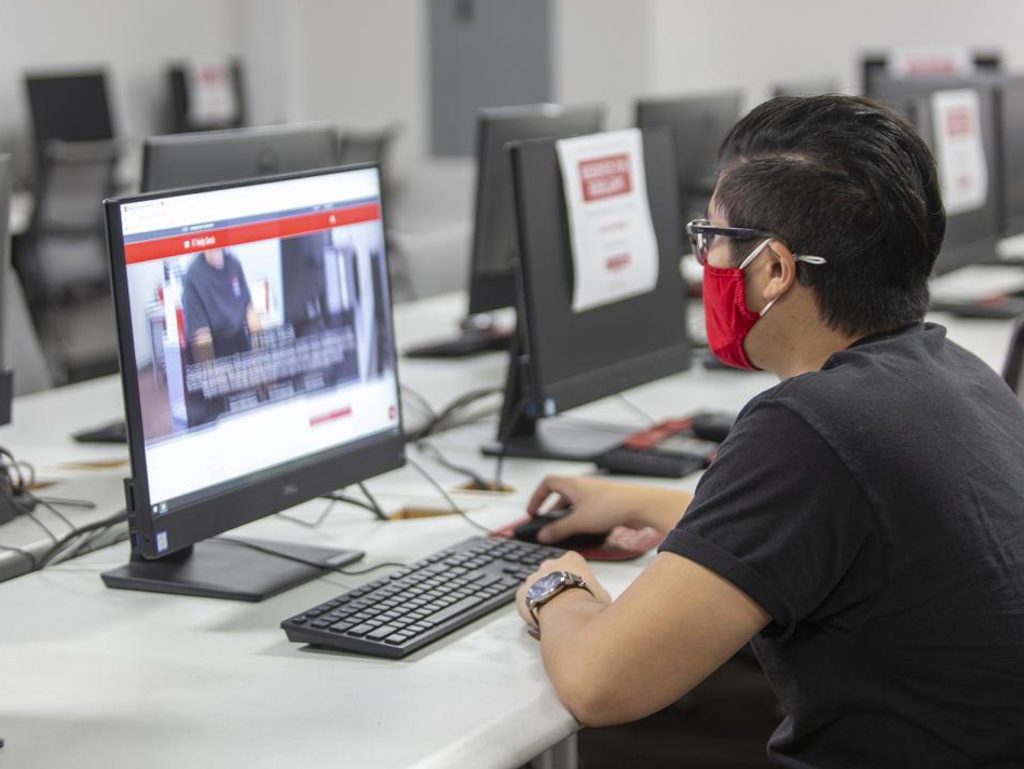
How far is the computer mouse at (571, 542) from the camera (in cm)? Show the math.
Edges: (517, 526), (606, 540)
Real span ≈ 11.9 cm
Span in the image = √((606 - 517)² + (540 - 526)²) = 90 px
Focal length ≈ 1440 px
Distance from the camera = focal length · real span / span in the image = 1440 · 11.9 / 90 = 190.4 cm
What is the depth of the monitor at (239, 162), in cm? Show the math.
Edges: (140, 166), (338, 141)
Real span ≈ 34.5 cm
Span in the image = √((338 - 140)² + (166 - 141)²) = 200 px
Distance from the camera = focal length · real span / span in the image = 1440 · 34.5 / 200 = 248.4 cm
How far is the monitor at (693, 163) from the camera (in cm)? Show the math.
Edges: (686, 94), (686, 220)
Real span ≈ 33.1 cm
Span in the image = 220 - 94 = 126 px
Distance from the camera = focal length · real span / span in the image = 1440 · 33.1 / 126 = 378.3 cm
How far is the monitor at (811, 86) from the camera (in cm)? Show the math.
Edges: (770, 89), (842, 85)
Real span ≈ 28.1 cm
Span in the image = √((842 - 770)² + (89 - 85)²) = 72 px
Distance from the camera = focal length · real span / span in the image = 1440 · 28.1 / 72 = 562.0 cm
